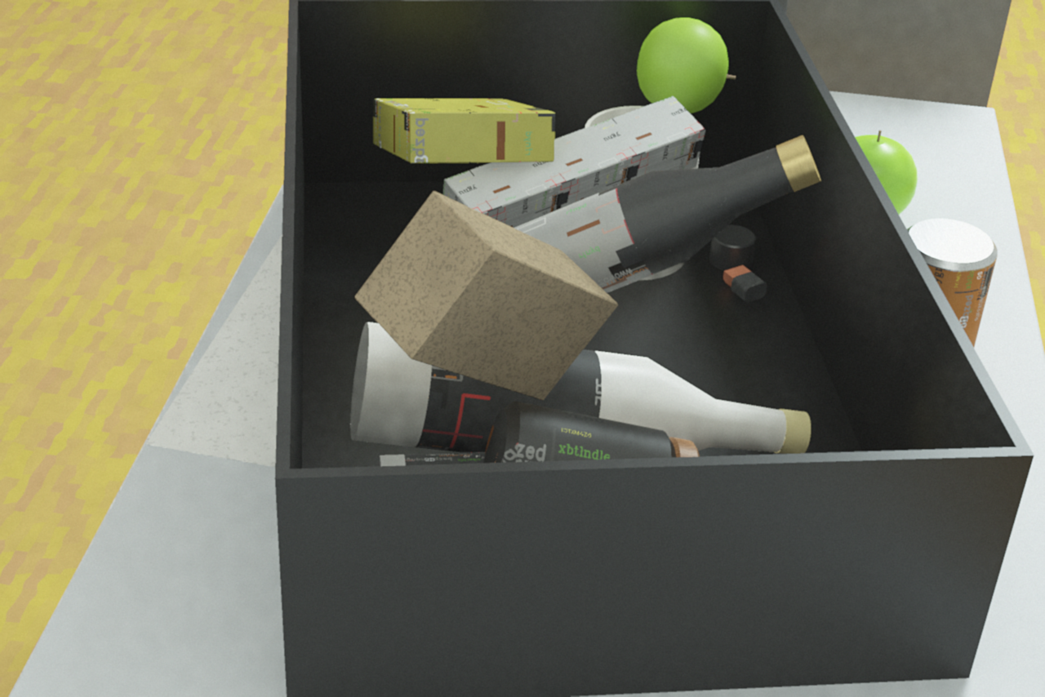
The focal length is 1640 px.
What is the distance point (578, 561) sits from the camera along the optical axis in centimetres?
88.3

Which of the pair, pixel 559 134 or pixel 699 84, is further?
pixel 559 134

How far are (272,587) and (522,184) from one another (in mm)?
339

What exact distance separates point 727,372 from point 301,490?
0.459 m

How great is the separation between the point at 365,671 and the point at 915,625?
0.315 meters

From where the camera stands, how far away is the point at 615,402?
3.421ft

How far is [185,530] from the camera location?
1.045 metres

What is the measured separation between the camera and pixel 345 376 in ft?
3.875

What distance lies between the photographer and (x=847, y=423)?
45.81 inches

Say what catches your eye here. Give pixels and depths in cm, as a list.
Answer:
- cylinder [732,248]: 130.5 cm
- box [484,299]: 88.9 cm

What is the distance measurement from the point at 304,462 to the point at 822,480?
38.4cm

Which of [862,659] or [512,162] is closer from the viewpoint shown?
[862,659]

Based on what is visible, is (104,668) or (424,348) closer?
(424,348)

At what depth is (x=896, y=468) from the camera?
86.8 cm

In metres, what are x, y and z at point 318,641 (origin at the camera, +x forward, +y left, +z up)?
(0.898, 0.111, -0.160)

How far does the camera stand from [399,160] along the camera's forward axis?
1.401 meters

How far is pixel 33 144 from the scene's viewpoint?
3054 mm

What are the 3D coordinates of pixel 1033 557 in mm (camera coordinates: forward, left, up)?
(1061, -331, -135)
